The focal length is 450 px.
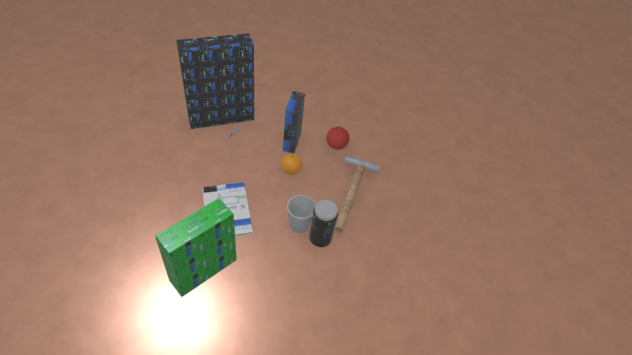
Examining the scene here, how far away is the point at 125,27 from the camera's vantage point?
1781 millimetres

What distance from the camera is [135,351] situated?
3.314ft

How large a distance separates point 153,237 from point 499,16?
1852 mm

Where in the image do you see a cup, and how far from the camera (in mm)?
[302,210], 1265 mm

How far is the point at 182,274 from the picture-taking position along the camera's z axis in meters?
1.031

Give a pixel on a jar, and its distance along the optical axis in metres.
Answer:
(323,222), 1.135 metres

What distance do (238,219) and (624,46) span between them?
6.456 feet

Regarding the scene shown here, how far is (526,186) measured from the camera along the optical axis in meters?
1.453

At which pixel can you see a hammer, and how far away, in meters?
(353, 188), 1.342 meters

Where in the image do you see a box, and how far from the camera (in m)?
[218,79], 1.346 m

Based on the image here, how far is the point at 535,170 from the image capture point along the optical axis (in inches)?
59.24

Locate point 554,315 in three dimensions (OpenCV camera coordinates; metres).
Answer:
(0.618, 0.358, 1.171)

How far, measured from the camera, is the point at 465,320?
1.137 metres

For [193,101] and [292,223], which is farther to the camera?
[193,101]

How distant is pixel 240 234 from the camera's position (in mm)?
1225

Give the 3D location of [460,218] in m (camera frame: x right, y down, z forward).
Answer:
(0.429, 0.123, 1.342)

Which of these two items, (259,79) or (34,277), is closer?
(34,277)

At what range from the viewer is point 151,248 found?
117.7 cm

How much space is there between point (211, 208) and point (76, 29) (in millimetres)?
1184

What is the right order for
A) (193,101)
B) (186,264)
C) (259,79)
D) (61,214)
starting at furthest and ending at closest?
(259,79), (193,101), (61,214), (186,264)

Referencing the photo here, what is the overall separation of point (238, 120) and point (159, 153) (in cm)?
27.7
